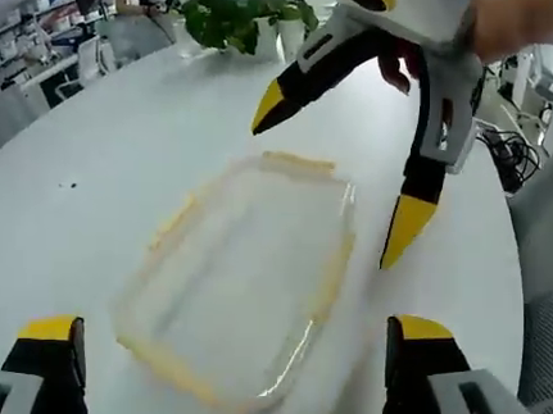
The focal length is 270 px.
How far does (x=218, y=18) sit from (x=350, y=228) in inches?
23.47

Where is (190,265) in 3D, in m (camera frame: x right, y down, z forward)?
(-0.076, 0.054, 0.233)

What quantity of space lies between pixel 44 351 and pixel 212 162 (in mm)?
305

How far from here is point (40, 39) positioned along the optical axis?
2107mm

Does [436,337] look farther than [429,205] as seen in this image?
No

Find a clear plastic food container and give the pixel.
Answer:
(238, 274)

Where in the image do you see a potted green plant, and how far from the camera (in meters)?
[238,5], 0.498 meters

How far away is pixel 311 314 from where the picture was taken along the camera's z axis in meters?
0.197

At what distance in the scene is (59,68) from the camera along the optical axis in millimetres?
1737

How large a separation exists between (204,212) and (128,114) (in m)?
0.372

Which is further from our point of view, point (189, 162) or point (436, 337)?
point (189, 162)

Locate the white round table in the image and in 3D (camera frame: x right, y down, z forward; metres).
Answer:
(64, 204), at (-0.296, 0.000, 0.298)

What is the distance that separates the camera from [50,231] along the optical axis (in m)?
0.263

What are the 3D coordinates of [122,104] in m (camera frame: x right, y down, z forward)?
(-0.364, -0.245, 0.542)

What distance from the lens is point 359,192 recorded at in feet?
0.946

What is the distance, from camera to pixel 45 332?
6.6 centimetres

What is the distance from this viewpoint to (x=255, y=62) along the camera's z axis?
66.1 cm

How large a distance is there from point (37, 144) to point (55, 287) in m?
0.507

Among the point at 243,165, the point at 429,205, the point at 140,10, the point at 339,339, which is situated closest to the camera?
the point at 429,205

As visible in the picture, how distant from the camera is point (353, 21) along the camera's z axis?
151mm
